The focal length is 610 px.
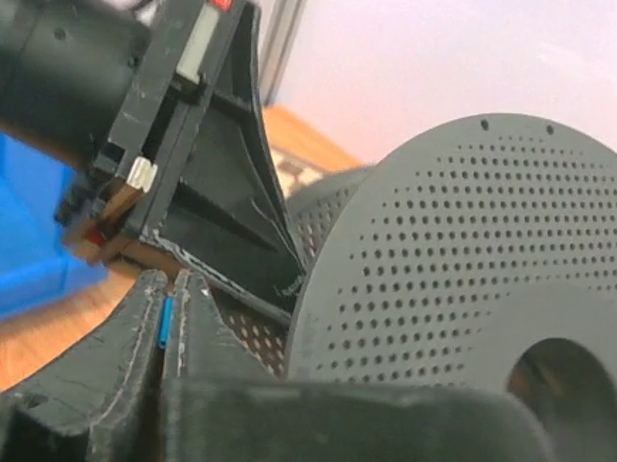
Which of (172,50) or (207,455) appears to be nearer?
(207,455)

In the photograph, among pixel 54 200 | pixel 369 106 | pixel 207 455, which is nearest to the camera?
pixel 207 455

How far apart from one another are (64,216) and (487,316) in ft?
0.441

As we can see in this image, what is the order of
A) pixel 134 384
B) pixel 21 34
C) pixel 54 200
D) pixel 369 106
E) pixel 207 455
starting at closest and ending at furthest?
1. pixel 207 455
2. pixel 134 384
3. pixel 21 34
4. pixel 54 200
5. pixel 369 106

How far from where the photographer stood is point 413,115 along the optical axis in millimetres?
789

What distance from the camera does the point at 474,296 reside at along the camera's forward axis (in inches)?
7.20

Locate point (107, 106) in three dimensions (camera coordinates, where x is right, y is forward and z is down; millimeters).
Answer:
(-62, 178, -38)

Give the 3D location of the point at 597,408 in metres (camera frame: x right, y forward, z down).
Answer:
(0.090, 0.216, 0.056)

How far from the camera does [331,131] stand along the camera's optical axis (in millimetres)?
877

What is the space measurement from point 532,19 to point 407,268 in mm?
588

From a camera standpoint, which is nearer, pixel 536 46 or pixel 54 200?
pixel 54 200

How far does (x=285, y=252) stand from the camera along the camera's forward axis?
219 mm

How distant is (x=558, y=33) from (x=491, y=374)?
0.574 metres

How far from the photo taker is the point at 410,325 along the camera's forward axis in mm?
167

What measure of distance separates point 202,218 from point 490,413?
6.69 inches

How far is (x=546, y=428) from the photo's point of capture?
223 millimetres

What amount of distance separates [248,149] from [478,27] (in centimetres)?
57.1

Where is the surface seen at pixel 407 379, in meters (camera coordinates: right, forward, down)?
(0.024, 0.163, 0.037)

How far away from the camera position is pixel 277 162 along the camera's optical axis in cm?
73.9

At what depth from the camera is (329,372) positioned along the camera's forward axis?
15.2cm

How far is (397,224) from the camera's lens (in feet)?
0.561

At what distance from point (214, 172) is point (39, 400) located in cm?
14.4
